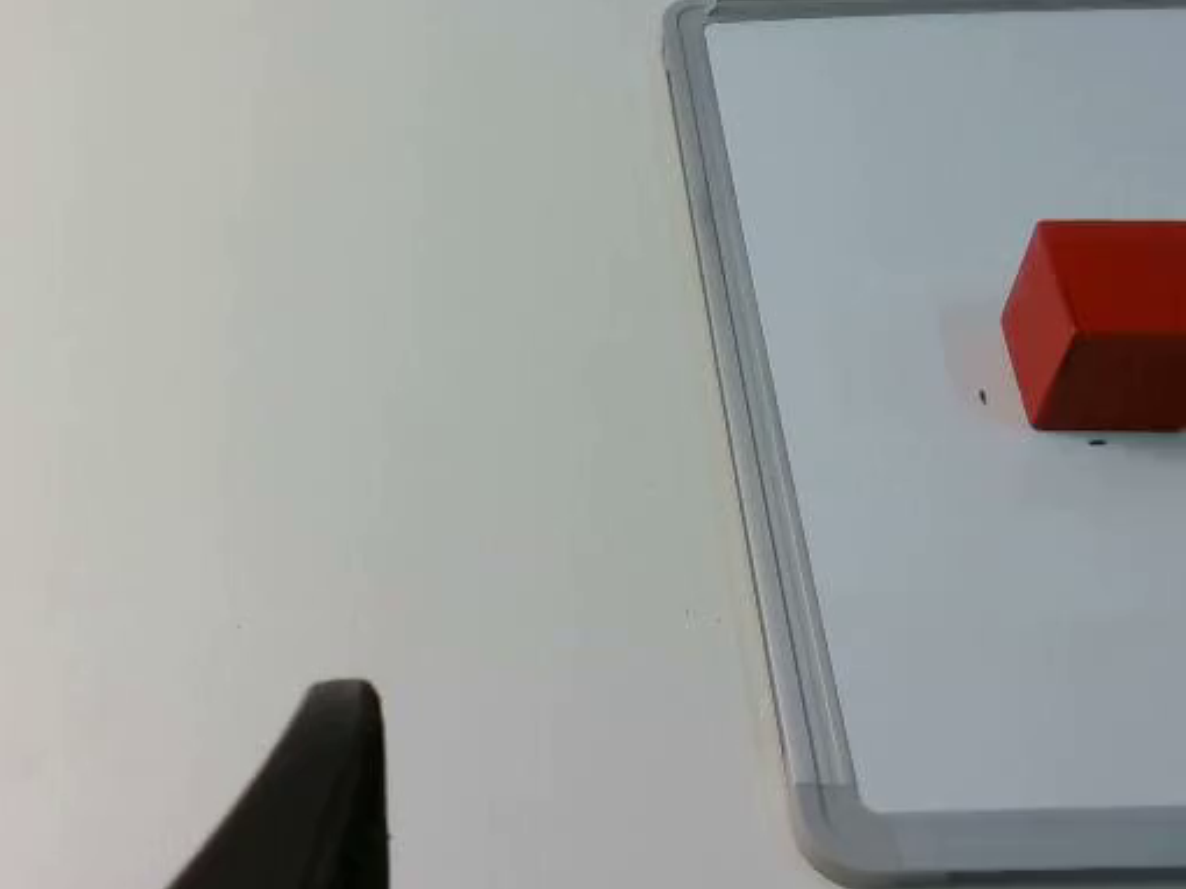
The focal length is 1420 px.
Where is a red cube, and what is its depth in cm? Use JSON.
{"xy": [1096, 313], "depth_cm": 44.1}
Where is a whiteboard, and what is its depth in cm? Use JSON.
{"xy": [991, 564], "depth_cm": 44.9}
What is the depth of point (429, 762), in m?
0.41
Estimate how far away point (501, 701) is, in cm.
42.6
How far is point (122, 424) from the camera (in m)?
0.50
